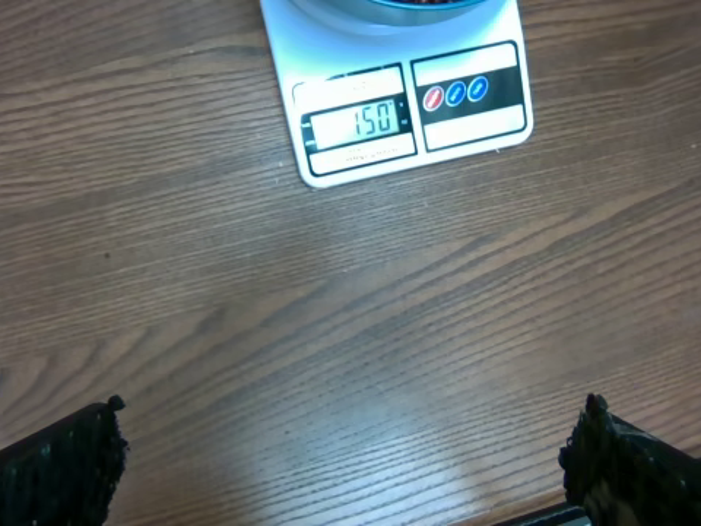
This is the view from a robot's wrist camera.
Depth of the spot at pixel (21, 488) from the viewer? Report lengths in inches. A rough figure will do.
3in
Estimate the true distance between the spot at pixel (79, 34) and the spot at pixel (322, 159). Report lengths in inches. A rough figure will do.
7in
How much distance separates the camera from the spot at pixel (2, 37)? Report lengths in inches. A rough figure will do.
11in
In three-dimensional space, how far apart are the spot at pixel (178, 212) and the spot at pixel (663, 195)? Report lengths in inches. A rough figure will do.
13in
